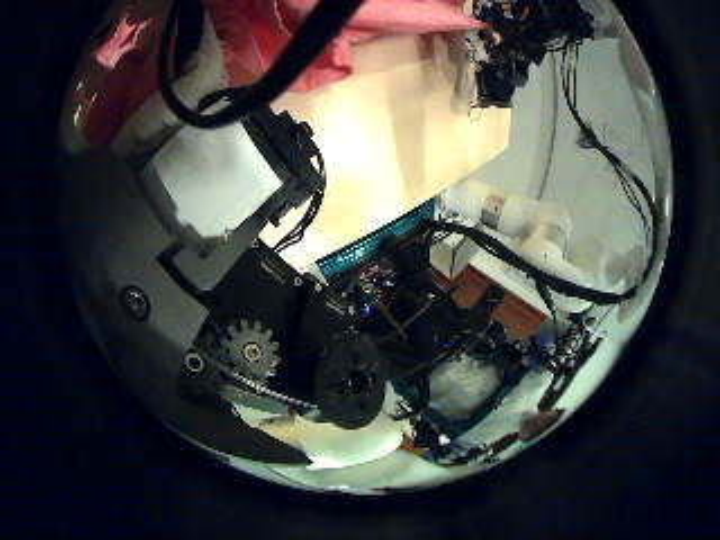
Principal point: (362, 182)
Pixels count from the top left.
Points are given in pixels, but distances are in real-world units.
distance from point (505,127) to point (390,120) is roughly 52 cm
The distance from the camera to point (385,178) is 26 cm.
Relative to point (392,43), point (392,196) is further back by 9 cm.
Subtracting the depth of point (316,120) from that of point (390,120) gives 5 cm.
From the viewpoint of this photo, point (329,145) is 20 cm away.
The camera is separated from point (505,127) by 46 cm.
